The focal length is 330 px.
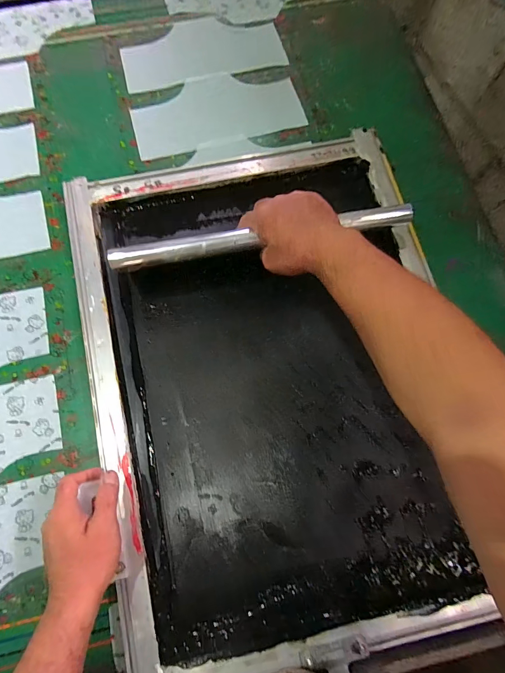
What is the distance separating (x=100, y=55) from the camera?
70.8 centimetres

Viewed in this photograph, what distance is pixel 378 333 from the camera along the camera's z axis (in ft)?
1.12

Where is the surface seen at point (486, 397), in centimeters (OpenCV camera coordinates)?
(18.2, 5.2, 26.4)

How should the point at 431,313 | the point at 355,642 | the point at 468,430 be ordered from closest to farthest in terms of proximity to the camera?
the point at 468,430 → the point at 431,313 → the point at 355,642

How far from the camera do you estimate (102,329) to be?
0.48 metres

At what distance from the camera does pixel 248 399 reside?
48.0cm

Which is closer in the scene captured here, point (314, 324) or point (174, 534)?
point (174, 534)

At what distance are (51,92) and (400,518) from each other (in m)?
0.94

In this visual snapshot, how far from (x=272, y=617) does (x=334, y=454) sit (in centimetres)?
22.4

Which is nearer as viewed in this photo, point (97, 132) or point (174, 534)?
point (174, 534)

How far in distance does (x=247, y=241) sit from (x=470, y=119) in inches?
52.19

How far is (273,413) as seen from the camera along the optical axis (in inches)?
18.64

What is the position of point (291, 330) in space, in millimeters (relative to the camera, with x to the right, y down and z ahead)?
(58, -2, 521)

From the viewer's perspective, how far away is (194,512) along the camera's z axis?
412 millimetres

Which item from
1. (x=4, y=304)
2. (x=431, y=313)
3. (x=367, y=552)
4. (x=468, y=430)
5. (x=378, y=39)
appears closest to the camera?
(x=468, y=430)

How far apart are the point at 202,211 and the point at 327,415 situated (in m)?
0.40

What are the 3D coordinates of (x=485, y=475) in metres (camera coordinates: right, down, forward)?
(0.168, 0.103, 0.236)

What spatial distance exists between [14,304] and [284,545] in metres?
0.54

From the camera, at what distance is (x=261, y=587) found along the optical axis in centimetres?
38.0

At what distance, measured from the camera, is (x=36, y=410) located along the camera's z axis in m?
0.44

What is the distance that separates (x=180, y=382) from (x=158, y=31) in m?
0.73

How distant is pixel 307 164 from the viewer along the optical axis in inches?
24.23
